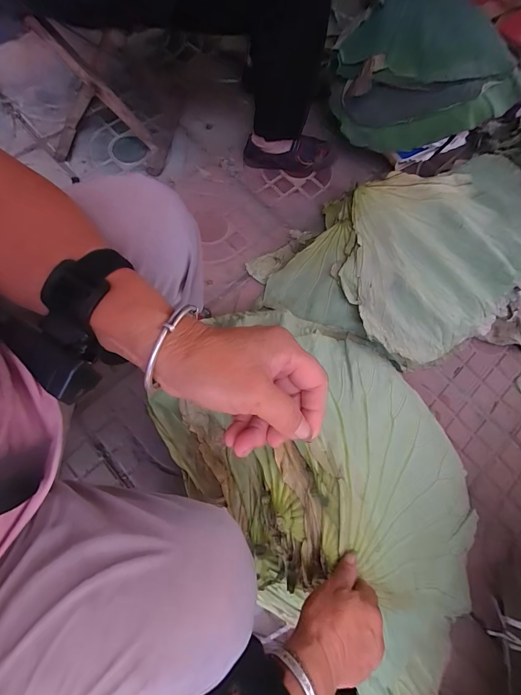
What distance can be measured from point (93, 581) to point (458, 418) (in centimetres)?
72.7

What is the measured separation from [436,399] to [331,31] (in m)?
0.98

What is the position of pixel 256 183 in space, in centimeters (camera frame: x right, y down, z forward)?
(-1.1, -43.5, 83.7)

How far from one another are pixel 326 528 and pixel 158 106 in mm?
1056

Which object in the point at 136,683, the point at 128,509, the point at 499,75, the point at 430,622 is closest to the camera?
the point at 136,683

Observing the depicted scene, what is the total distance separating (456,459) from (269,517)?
398 mm

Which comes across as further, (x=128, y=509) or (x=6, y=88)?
(x=6, y=88)

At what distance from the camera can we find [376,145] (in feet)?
2.55

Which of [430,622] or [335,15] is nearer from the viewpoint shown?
[430,622]

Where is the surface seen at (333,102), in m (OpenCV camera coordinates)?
(0.191, -0.648, 0.831)

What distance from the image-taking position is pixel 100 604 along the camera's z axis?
21.9cm

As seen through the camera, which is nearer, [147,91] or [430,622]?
[430,622]

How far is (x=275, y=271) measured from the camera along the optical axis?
2.468 ft

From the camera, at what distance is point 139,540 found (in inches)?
9.54

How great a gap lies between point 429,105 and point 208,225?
0.53 meters

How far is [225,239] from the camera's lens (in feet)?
2.58

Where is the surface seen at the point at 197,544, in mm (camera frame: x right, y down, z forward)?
(-47, 143, 249)

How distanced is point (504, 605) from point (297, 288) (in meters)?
0.68

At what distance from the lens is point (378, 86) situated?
678mm

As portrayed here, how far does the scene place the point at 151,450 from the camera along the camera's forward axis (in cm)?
65.5

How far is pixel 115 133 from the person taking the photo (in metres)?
0.83

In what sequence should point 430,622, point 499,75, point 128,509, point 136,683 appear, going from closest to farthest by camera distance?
point 136,683 → point 128,509 → point 430,622 → point 499,75

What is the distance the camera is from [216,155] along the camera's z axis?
861 millimetres
